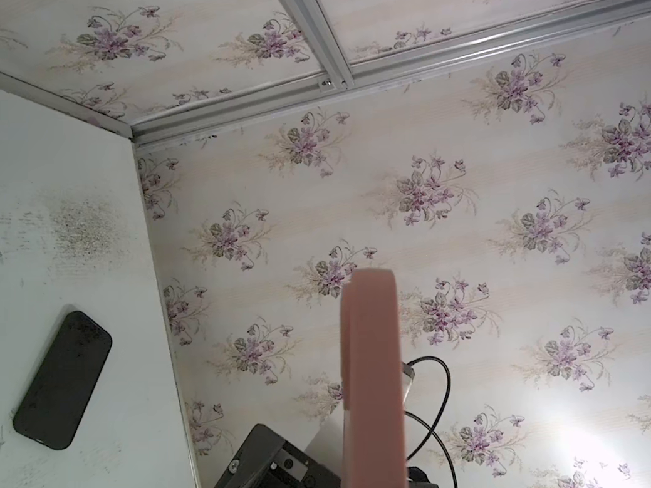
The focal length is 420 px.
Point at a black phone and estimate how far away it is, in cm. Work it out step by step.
Position in the image: (52, 407)
Edges: (39, 367), (91, 393)
Size in pixels = sqrt((91 - 39)^2 + (393 - 367)^2) = 58 px
Actual size: about 6.8 cm
Depth = focal length * actual size / size in pixels = 420 * 6.8 / 58 = 49.2 cm
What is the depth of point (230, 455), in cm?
83.7
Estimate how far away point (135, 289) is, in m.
0.683
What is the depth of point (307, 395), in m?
0.817
